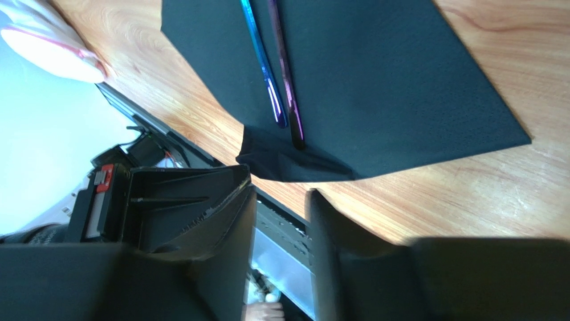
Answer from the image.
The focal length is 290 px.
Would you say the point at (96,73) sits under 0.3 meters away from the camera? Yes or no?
no
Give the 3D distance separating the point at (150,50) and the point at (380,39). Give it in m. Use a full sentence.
The distance from the point at (150,50) to the point at (380,39) is 0.282 meters.
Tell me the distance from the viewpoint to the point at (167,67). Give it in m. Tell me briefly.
The point at (167,67) sits 0.319 meters from the camera.
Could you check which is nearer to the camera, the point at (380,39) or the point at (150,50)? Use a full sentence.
Of the point at (380,39) and the point at (150,50), the one in front from the camera's view is the point at (380,39).
